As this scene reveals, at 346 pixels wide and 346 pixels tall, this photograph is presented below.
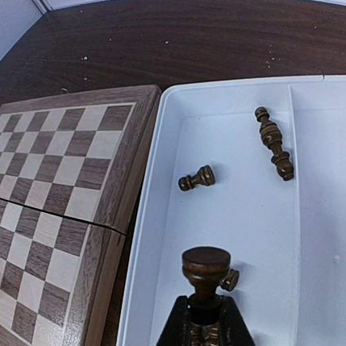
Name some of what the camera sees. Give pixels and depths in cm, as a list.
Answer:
- pawn [196, 178]: 21.3 cm
- white tray [342, 214]: 16.8 cm

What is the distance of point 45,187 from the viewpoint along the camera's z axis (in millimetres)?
250

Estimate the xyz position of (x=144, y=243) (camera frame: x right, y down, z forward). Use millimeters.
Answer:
(-20, 48, 182)

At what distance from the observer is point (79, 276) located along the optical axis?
19.5 cm

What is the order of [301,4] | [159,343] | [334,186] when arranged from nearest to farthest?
[159,343], [334,186], [301,4]

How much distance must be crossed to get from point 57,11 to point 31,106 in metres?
0.41

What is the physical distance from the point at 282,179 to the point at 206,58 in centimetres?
17.4

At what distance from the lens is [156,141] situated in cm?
20.8

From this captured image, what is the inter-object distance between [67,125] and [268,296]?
0.25m

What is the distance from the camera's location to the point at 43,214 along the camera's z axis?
0.23m

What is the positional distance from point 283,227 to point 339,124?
0.334ft

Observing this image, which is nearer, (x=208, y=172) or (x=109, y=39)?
(x=208, y=172)

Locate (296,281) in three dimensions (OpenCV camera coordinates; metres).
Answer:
(0.077, 0.070, 0.153)

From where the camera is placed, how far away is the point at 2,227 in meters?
0.25

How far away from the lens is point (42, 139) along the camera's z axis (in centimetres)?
28.7

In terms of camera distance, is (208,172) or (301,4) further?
(301,4)

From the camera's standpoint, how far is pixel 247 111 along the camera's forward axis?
0.760 feet

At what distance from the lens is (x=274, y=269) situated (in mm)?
170
